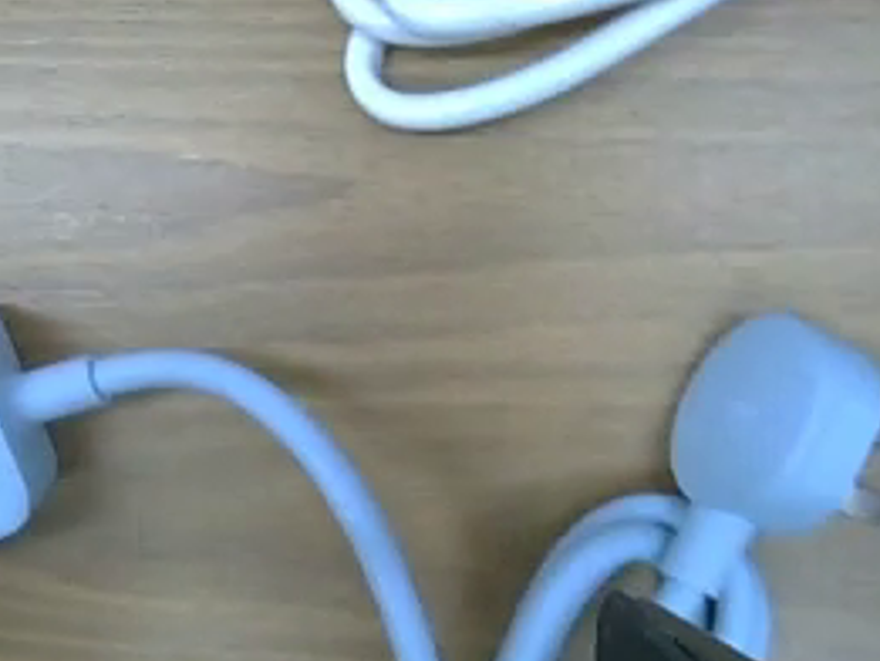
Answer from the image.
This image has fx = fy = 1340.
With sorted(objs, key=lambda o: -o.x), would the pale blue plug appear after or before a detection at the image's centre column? before
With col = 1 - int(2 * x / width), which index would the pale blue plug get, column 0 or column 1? column 0
